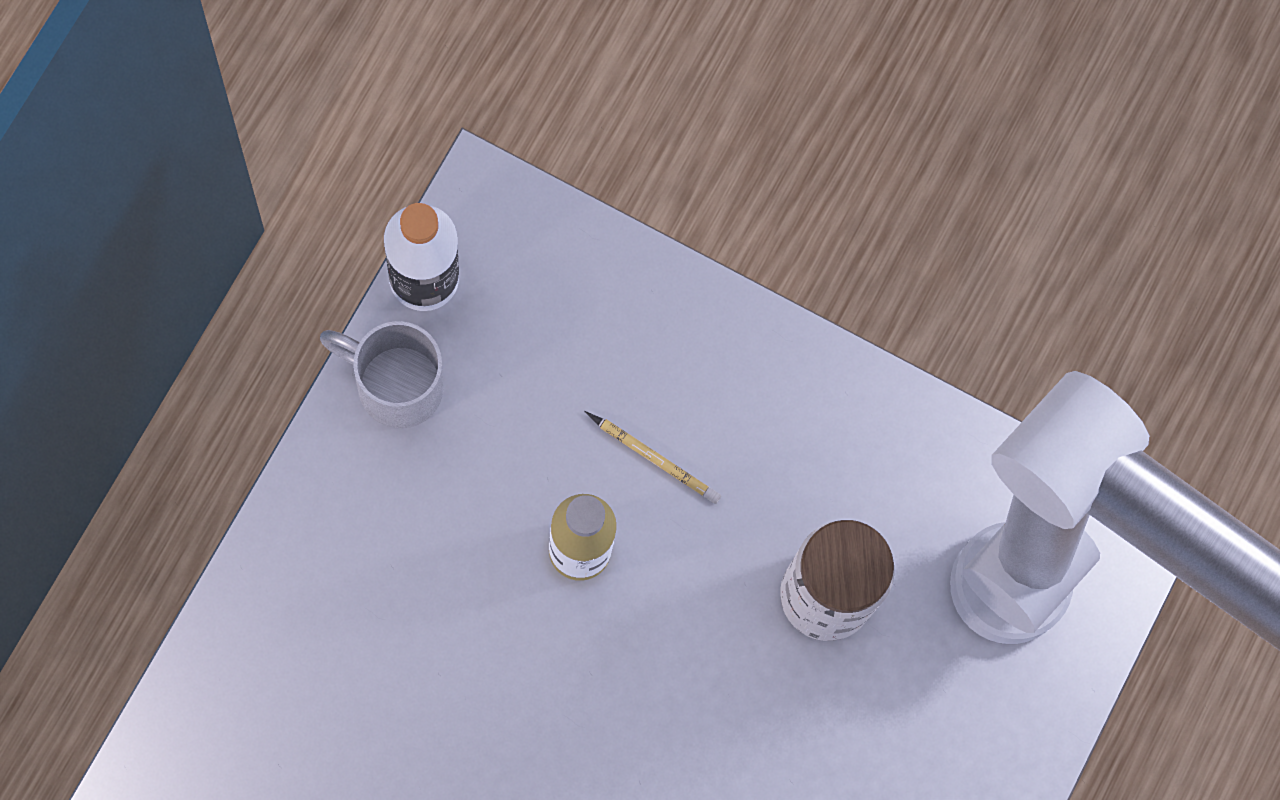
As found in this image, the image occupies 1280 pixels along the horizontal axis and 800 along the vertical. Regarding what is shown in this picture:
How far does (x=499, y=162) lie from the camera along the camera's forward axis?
231.6 centimetres

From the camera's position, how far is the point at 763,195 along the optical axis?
3.112 meters

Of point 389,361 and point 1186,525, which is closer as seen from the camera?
point 1186,525

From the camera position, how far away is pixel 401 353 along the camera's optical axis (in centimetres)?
226.7

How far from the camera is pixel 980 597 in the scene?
85.64 inches

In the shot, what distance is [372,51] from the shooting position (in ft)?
10.263

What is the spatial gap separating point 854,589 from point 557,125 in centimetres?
114.9

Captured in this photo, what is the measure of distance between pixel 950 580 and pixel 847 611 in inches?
6.86

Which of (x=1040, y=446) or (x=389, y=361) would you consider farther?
(x=389, y=361)

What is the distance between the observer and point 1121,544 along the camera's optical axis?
226.5cm

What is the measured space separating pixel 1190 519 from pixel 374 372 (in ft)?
2.402

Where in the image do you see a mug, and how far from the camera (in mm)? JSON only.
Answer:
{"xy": [393, 371], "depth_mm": 2263}

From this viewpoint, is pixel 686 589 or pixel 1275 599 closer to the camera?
pixel 1275 599

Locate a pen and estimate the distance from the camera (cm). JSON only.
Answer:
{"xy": [656, 458], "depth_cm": 225.2}

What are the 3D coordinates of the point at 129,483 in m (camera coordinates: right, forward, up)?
(-0.563, 2.995, -0.092)

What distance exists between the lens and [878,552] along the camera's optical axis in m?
2.107

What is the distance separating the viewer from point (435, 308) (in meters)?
2.281

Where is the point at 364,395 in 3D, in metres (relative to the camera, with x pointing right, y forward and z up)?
(-0.223, 2.197, 0.004)

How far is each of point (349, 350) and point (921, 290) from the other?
3.456 ft
